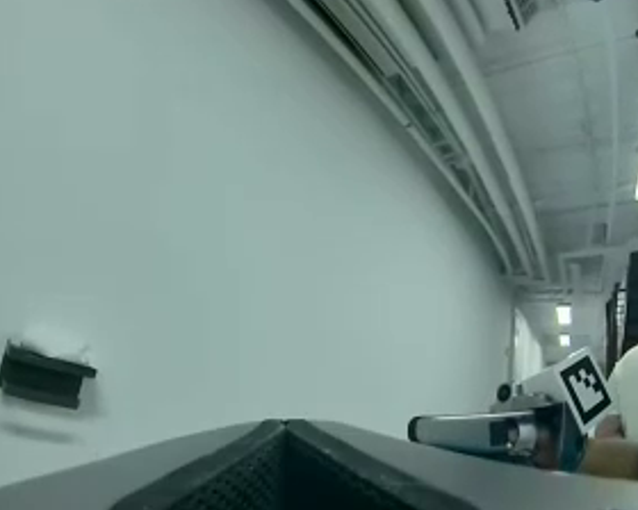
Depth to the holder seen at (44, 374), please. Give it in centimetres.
52.6 cm
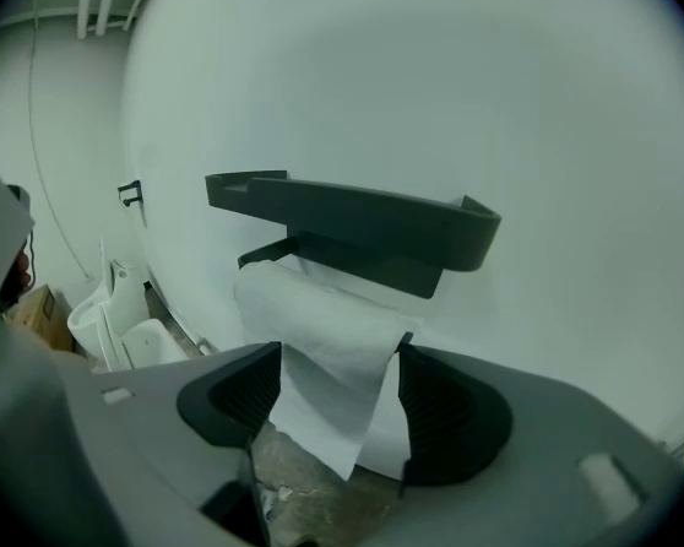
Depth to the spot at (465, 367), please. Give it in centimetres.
5.6 cm
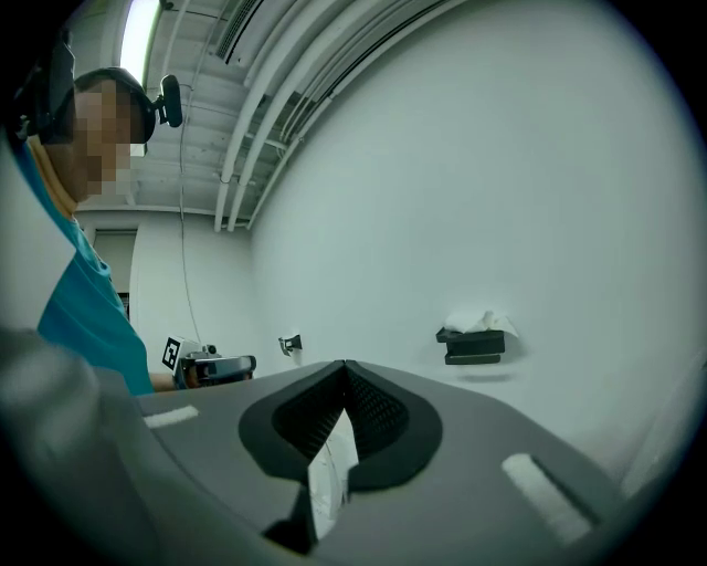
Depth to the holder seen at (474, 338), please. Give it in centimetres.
34.2 cm
